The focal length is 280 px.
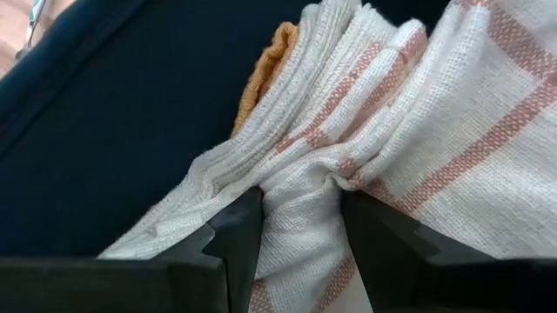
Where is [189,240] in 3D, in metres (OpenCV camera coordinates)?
(-0.021, 0.019, 0.065)

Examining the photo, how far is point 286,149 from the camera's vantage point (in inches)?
3.96

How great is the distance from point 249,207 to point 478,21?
0.298ft

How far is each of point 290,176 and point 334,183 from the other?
1.7 centimetres

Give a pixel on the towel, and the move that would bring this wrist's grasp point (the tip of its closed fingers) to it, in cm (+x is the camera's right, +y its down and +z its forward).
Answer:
(418, 130), offset (3.4, -2.7, -2.0)

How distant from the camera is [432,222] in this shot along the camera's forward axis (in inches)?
3.63

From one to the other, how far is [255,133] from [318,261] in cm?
5.3

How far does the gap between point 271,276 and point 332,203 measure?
0.04 meters

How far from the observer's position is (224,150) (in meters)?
0.11

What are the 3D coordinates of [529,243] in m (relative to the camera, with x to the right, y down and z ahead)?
(0.075, 0.025, 0.083)

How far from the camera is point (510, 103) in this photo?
89 millimetres

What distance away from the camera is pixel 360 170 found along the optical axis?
0.312 feet

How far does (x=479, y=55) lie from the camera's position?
3.46 inches

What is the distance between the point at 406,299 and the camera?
67mm

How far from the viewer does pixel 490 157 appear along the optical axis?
8.9 centimetres
